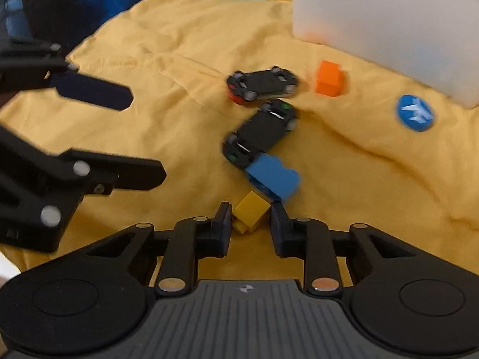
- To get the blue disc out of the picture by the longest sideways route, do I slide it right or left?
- left
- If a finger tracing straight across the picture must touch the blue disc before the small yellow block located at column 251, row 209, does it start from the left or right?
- right
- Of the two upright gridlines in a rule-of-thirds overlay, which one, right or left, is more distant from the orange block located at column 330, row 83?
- left
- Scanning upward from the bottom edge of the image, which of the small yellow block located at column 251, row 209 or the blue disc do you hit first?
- the small yellow block
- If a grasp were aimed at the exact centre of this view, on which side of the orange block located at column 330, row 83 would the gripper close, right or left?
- left
